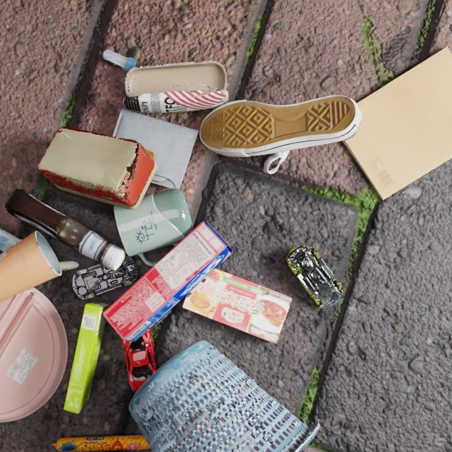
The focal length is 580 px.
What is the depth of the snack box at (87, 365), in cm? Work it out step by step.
Endpoints: (97, 303), (74, 413)
True span ≈ 17.1 cm
Span in pixels = √((97 - 74)² + (413 - 303)²) = 112 px
Depth = focal length · true span / span in pixels = 580 · 17.1 / 112 = 88.6 cm
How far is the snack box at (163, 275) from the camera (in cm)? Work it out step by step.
Endpoints: (115, 331), (219, 235)
True span ≈ 21.1 cm
Span in pixels = √((219 - 115)² + (331 - 235)²) = 142 px
Depth = focal length · true span / span in pixels = 580 · 21.1 / 142 = 86.2 cm
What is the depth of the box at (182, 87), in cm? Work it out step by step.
Endpoints: (125, 91), (227, 84)
True span ≈ 15.8 cm
Span in pixels = √((227 - 125)² + (91 - 84)²) = 102 px
Depth = focal length · true span / span in pixels = 580 · 15.8 / 102 = 89.8 cm
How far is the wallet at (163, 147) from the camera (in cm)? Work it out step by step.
Endpoints: (112, 134), (190, 158)
True span ≈ 12.9 cm
Span in pixels = √((190 - 112)² + (158 - 134)²) = 82 px
Depth = focal length · true span / span in pixels = 580 · 12.9 / 82 = 91.2 cm
